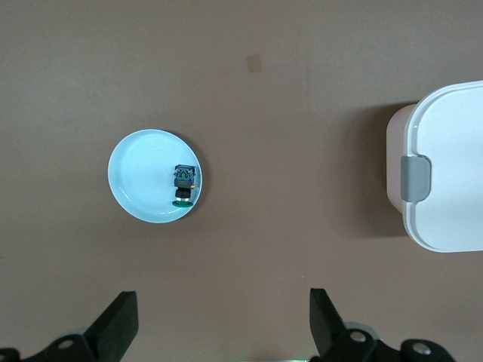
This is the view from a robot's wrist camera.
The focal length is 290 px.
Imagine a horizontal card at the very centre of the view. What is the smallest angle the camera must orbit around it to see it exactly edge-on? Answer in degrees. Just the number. 77
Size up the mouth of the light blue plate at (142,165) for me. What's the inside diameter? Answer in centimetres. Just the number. 17.4
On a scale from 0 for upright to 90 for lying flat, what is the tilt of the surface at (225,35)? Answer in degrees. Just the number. 90
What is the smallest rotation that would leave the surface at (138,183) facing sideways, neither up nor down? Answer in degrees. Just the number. 90
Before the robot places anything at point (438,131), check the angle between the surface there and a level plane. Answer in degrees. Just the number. 1
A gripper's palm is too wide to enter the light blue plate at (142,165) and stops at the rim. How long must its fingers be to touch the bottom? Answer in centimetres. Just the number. 1.5
